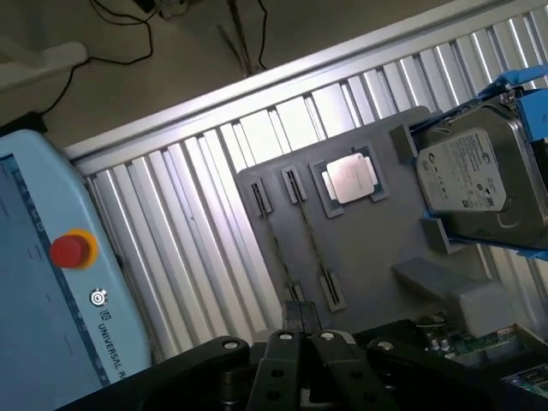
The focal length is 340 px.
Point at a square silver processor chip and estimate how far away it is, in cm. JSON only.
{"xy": [351, 180], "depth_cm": 32.8}
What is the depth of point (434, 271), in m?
0.28
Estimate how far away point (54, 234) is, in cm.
31.1
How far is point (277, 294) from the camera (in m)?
0.35
